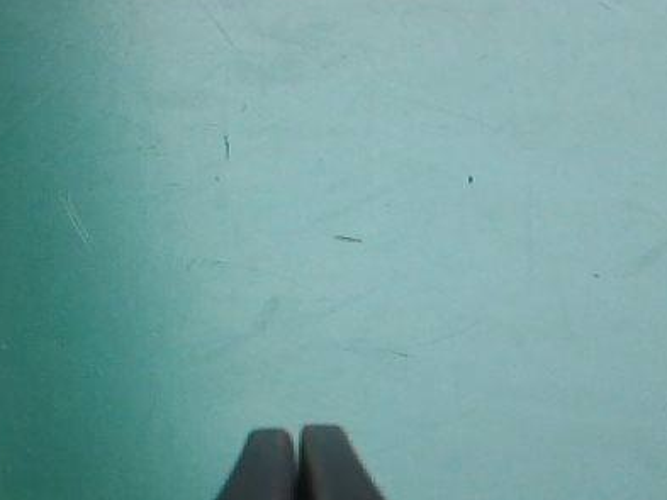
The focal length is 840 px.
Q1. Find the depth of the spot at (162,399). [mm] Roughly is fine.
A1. 245 mm

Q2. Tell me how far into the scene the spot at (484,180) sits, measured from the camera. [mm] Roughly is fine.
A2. 288 mm

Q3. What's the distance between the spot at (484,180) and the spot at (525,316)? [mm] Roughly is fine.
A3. 49 mm

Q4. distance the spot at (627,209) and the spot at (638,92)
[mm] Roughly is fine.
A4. 48 mm

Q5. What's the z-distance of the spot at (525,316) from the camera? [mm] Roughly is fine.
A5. 272 mm

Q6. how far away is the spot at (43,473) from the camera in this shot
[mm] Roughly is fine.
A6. 232 mm

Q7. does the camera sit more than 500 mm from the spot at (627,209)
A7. no

